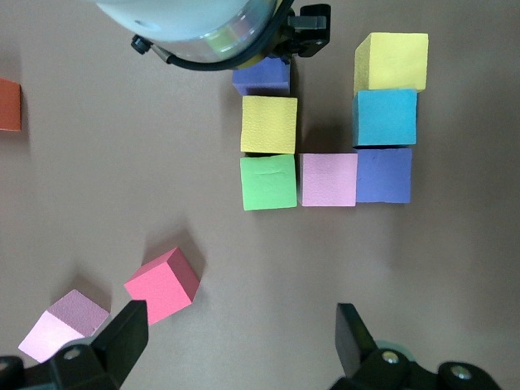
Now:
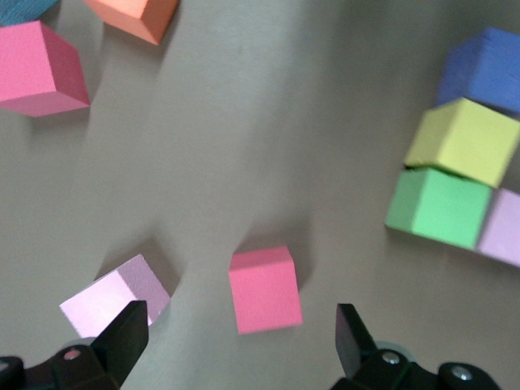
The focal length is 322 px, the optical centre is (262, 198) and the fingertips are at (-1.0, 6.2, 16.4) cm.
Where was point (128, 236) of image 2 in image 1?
[61, 279]
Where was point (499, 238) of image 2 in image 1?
[310, 192]
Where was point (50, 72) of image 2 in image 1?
out of view
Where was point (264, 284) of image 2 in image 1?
[153, 284]
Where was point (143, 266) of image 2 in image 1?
[78, 297]
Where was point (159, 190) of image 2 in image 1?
[69, 238]
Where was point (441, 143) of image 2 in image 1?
[241, 135]
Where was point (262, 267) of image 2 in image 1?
[146, 272]
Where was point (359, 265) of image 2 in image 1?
[239, 244]
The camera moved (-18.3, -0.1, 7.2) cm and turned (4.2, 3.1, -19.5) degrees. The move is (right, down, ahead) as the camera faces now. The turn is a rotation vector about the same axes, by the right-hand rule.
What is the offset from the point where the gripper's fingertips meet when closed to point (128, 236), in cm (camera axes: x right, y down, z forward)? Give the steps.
In image 1: (61, 279)
Lens distortion: small
Corrected for the turn = (61, 279) rotated by (-4.2, -3.1, 19.5) degrees = (12, 228)
Parallax in x = 12 - 128 = -116 px
Pixels from centre = 12 - 262 = -250 px
Depth = (focal length × move right - pixels from centre × move ahead) / parallax = (322 × (-18.3) - (-250) × 7.2) / (-116) = (-5892.6 - (-1800)) / (-116) = -4092.6 / (-116) = 35.3 cm
Right of the camera = (x - centre x) × depth / focal length = (128 - 262) × 35.3 / 322 = -14.7 cm
Down from the camera = (y - centre y) × depth / focal length = (236 - 198) × 35.3 / 322 = 4.2 cm
Offset = (right, down, depth) - fingertips = (-14.7, 4.2, 35.3) - (-1.0, 6.2, 16.4) = (-13.7, -2.0, 18.9) cm
Between the fingers? no
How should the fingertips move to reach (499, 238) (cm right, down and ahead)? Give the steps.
In image 1: (310, 192)
Lens distortion: small
Corrected for the turn = (310, 192) rotated by (-4.2, -3.1, 19.5) degrees = (288, 229)
Parallax in x = 288 - 499 = -211 px
Pixels from centre = 288 - 262 = 26 px
Depth = (focal length × move right - pixels from centre × move ahead) / parallax = (322 × (-18.3) - 26 × 7.2) / (-211) = (-5892.6 - 187.2) / (-211) = -6079.8 / (-211) = 28.8 cm
Right of the camera ≈ 21.5 cm
Down from the camera ≈ 3.7 cm
Offset = (right, down, depth) - fingertips = (21.5, 3.7, 28.8) - (-1.0, 6.2, 16.4) = (22.5, -2.5, 12.4) cm
Between the fingers? no
